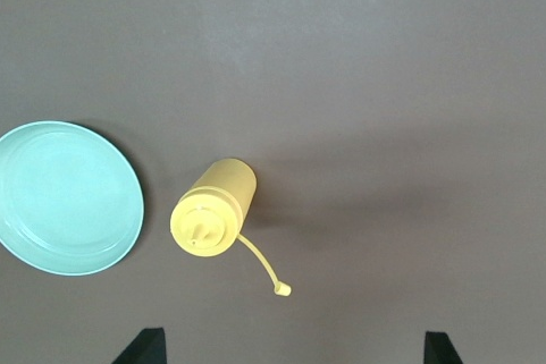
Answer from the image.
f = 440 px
From where the picture was taken, the mint-green plate near (59, 193) is about 0.553m away.
The width across the mint-green plate near (59, 193) works out to 0.198m.
